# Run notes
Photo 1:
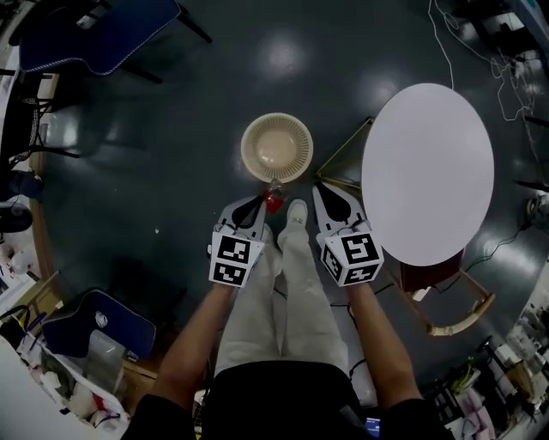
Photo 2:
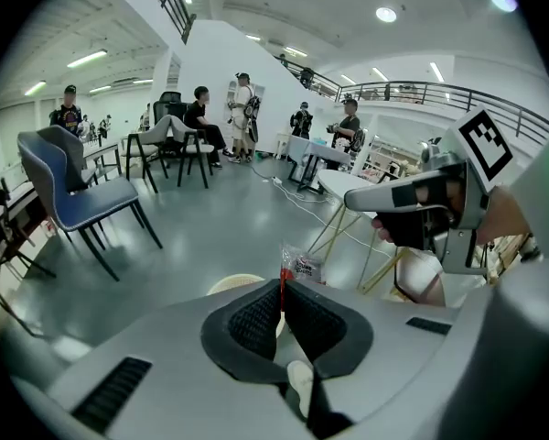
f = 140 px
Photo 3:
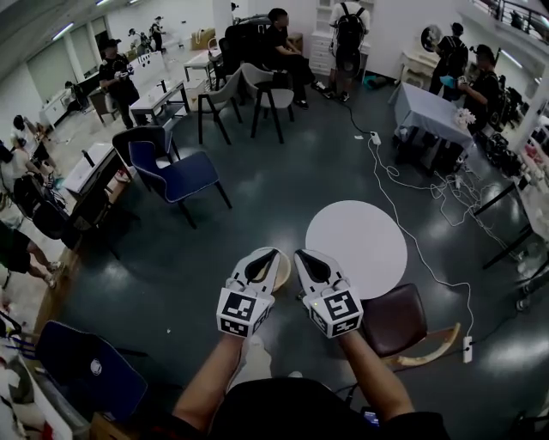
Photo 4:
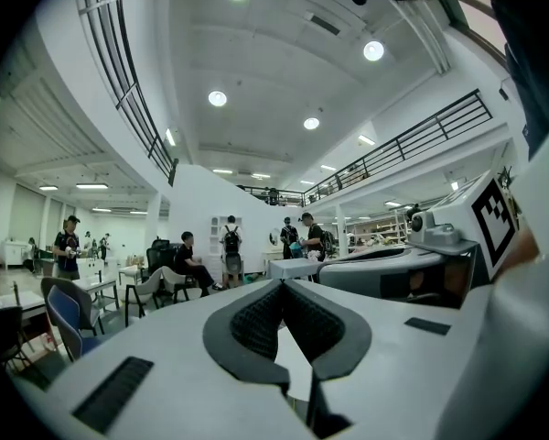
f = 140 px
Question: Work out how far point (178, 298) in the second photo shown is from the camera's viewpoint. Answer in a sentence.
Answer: It's 2.1 feet away.

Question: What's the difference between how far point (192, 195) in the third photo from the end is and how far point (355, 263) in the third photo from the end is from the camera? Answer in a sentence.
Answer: It's 1.1 feet farther away.

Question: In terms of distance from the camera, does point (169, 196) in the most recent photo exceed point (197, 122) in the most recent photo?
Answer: No.

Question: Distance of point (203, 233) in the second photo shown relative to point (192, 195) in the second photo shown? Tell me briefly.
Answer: ~2.2 feet

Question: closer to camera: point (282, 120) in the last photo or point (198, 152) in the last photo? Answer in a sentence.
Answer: Point (282, 120) in the last photo is closest.

